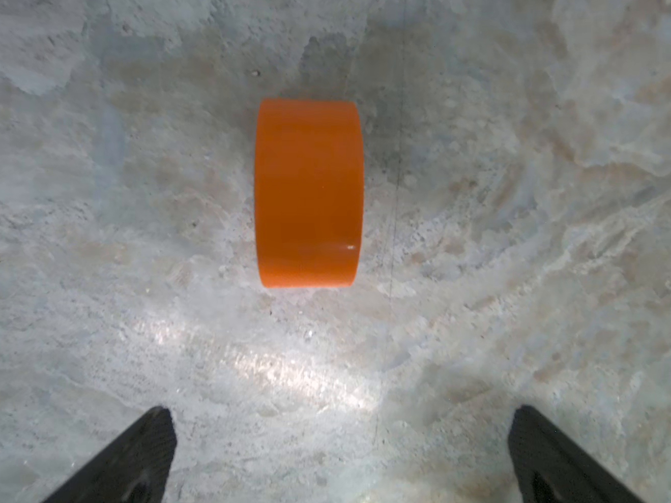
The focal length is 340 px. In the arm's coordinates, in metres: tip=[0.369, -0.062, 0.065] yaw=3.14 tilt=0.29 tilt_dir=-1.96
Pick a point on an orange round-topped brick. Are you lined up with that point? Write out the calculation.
Orange round-topped brick: pixel (308, 132)
Spot straight below the gripper: (326, 321)
Error right in the picture ~ -0.007 m
Error up in the picture ~ 0.074 m
Picture right, in the arm's axes = (cos(yaw), sin(yaw)) = (cos(3.14), sin(3.14)) = (-1.000, 0.002)
Picture up, in the arm's axes = (-sin(yaw), cos(yaw)) = (-0.002, -1.000)
Move = error right * picture right + error up * picture up = -0.007 * (-1.000, 0.002) + 0.074 * (-0.002, -1.000) = (0.007, -0.074) m
New position = tip + move = (0.369, -0.062) + (0.007, -0.074) = (0.376, -0.136) m
Distance to move = sqrt(0.007**2 + (-0.074)**2) = 0.074 m
Lined up (within 0.02 m)? 0.074 >= 0.02, so no
